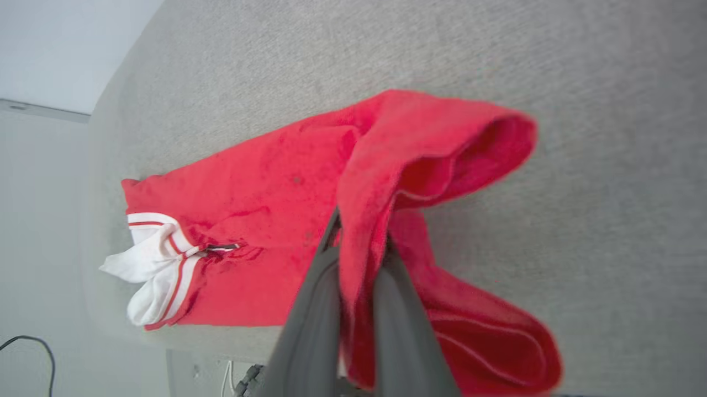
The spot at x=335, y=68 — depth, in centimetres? 17.9 centimetres
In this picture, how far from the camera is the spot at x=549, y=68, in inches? 4.8 inches
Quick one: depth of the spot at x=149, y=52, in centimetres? 36.5 centimetres
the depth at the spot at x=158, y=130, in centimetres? 31.9 centimetres
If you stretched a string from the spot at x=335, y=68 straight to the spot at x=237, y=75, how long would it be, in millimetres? 107 millimetres
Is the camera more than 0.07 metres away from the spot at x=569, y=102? yes
